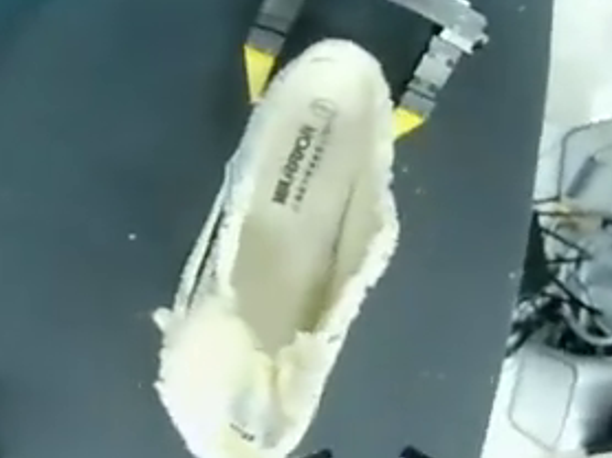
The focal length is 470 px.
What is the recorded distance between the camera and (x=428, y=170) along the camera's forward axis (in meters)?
0.325

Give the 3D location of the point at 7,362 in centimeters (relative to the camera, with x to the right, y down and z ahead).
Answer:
(-21.2, 8.3, 26.8)

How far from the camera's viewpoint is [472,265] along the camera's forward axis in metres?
0.333

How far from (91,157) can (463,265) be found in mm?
274

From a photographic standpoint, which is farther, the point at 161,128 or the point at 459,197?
the point at 459,197

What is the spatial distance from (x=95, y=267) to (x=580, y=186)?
0.997 m

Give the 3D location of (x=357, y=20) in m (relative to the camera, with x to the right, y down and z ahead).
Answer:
(0.033, -0.152, 0.313)

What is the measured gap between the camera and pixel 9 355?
268mm

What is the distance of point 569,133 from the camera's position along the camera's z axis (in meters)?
0.978

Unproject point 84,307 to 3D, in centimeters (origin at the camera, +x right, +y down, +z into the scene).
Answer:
(-14.8, 4.7, 28.1)

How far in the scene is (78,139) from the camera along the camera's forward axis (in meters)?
0.280

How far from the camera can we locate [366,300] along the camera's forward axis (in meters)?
0.316

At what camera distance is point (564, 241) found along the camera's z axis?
0.968m

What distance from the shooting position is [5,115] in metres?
0.268

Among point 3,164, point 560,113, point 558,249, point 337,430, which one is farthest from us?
point 560,113

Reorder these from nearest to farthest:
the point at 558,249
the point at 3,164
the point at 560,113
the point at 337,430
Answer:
the point at 3,164, the point at 337,430, the point at 558,249, the point at 560,113

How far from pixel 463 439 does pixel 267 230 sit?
0.761 ft

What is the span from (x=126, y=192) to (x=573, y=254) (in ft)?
3.351

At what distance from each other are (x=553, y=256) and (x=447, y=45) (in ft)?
3.043

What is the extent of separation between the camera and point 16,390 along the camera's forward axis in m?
0.268

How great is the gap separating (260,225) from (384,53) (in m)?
0.154

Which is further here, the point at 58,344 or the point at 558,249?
the point at 558,249
